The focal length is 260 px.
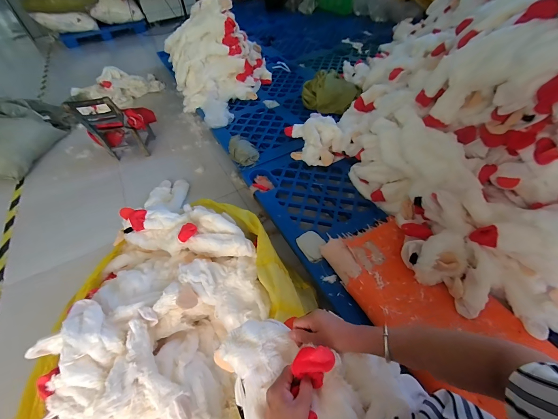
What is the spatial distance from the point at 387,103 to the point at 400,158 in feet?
1.519

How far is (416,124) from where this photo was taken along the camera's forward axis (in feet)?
3.420

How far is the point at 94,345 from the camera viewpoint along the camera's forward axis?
29.18 inches

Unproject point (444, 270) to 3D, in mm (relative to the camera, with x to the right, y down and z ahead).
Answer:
(550, 202, 870)

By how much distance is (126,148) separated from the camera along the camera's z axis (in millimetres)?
1839

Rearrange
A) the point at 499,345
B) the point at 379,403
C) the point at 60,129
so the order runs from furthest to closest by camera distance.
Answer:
the point at 60,129, the point at 379,403, the point at 499,345

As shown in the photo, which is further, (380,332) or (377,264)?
(377,264)

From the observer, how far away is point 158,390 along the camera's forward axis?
71.3 cm

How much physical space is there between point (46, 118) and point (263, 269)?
92.03 inches

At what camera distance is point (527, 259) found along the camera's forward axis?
795 millimetres

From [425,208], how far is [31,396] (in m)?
1.381

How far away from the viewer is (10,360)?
101.9 cm

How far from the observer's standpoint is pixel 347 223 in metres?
1.152

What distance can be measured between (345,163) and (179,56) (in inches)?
60.09

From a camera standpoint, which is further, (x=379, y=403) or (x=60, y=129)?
(x=60, y=129)

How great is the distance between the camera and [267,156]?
4.825ft

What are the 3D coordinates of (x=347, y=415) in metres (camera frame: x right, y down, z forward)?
(0.110, 0.331, 0.421)

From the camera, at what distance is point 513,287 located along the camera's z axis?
822 millimetres

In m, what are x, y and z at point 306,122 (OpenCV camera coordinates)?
(0.156, -0.486, 1.474)

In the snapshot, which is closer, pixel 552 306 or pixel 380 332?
pixel 380 332

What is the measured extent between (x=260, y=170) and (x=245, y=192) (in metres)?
0.165

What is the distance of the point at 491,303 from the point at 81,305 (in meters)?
1.282

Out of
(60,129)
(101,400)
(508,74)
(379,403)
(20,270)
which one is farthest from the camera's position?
(60,129)
